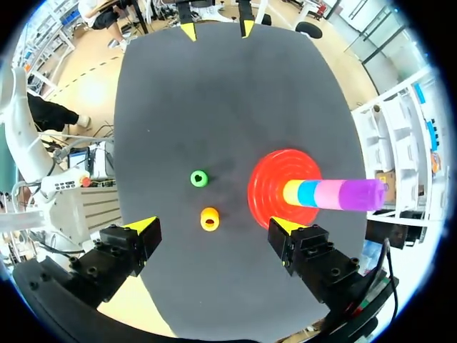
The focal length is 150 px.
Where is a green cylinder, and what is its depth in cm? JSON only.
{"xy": [200, 178], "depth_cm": 23.1}
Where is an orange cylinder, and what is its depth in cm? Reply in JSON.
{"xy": [210, 219], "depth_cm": 22.9}
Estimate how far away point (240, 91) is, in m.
0.298
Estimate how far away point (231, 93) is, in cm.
29.7
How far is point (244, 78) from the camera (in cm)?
30.3
